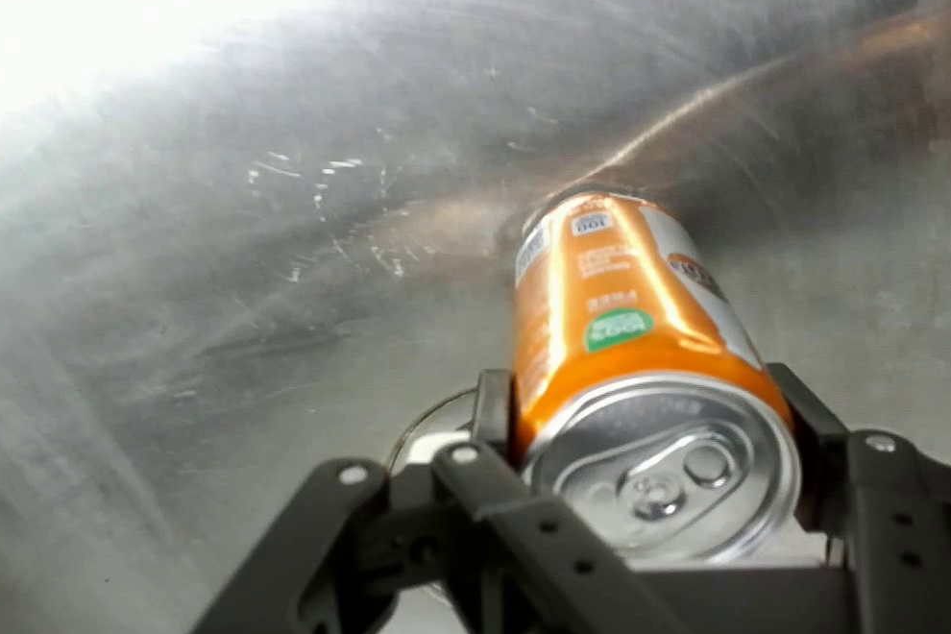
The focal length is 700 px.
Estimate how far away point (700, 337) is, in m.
0.137
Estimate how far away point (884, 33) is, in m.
0.193
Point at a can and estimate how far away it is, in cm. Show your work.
Position in the image: (652, 420)
Opposite edges: (514, 373), (770, 378)
Span in pixels = sqrt((770 - 514)**2 + (378 - 373)**2) = 256 px
Real span ~ 5.3 cm
Distance = focal length * real span / span in pixels = 700 * 5.3 / 256 = 14.5 cm
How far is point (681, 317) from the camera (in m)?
0.143
